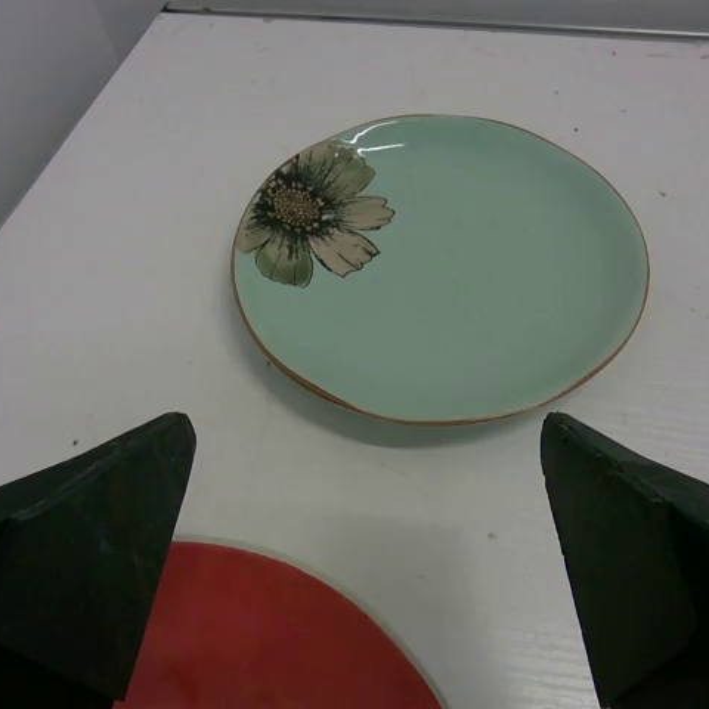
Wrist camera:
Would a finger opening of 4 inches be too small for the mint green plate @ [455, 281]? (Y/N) Y
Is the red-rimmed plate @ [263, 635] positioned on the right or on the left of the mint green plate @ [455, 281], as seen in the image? left
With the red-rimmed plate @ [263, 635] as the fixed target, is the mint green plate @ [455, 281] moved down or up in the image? down
